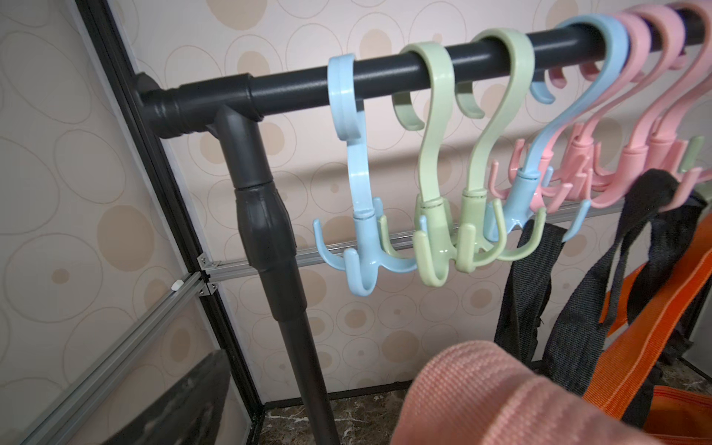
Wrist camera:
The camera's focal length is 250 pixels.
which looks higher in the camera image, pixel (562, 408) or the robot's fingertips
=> the robot's fingertips
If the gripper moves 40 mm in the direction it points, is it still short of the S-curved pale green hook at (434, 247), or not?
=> yes
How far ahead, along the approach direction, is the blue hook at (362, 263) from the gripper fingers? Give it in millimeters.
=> roughly 74 mm
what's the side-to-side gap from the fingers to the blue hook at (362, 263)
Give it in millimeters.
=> right: 6 mm
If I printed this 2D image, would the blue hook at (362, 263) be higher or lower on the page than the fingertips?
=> higher
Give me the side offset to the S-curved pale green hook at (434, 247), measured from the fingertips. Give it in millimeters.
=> right: 50 mm
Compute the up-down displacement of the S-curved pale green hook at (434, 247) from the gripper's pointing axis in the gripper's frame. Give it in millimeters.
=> up: 5 mm
